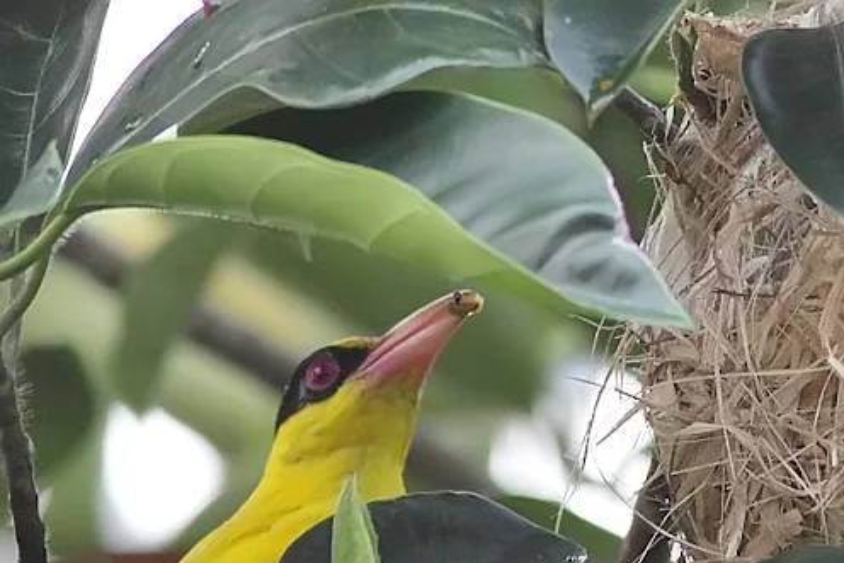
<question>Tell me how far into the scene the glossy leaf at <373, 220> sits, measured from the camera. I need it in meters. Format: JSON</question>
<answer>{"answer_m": 0.45}</answer>
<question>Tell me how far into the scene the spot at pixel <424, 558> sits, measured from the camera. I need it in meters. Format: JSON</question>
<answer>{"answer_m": 0.55}</answer>
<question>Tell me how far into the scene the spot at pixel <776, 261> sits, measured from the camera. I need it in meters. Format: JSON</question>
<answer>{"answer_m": 0.61}</answer>
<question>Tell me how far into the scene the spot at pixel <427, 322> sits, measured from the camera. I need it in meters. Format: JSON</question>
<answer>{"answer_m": 0.70}</answer>
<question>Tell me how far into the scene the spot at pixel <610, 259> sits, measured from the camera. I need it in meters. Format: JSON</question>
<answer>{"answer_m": 0.44}</answer>
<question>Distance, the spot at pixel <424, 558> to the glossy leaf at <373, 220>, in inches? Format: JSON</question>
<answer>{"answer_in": 5}</answer>
